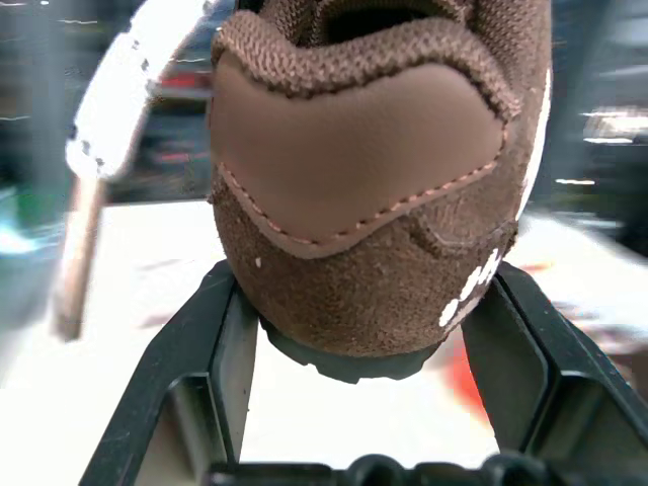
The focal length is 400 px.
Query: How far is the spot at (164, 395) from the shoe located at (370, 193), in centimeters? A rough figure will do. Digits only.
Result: 4
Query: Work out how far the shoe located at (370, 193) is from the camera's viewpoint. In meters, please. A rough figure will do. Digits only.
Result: 0.06
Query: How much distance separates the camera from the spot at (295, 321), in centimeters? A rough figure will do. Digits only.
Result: 7
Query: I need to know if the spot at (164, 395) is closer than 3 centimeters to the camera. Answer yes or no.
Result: No.
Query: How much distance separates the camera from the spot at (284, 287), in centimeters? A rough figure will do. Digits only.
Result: 7
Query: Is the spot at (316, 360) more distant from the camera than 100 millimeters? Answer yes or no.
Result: No.
